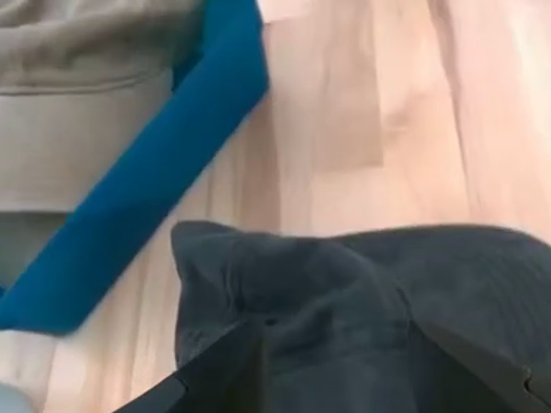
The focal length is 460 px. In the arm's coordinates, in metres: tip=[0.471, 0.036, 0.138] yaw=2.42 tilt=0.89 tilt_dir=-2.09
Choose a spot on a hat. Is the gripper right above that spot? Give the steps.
Hat: at (436, 306)
Going straight down, the gripper lands at: (374, 409)
Gap right in the picture ≈ 0.029 m
Gap up in the picture ≈ 0.044 m
Picture right, in the arm's axes = (cos(yaw), sin(yaw)) = (cos(2.42), sin(2.42)) = (-0.751, 0.661)
Picture up, in the arm's axes = (-sin(yaw), cos(yaw)) = (-0.661, -0.751)
Move = gap right × picture right + gap up × picture up = 0.029 × (-0.751, 0.661) + 0.044 × (-0.661, -0.751) = (-0.051, -0.014) m
New position = tip + move = (0.471, 0.036) + (-0.051, -0.014) = (0.420, 0.022) m
Length of the move = √((-0.051)² + (-0.014)²) = 0.053 m
Lined up (within 0.02 m)? 0.053 ≥ 0.02, so no
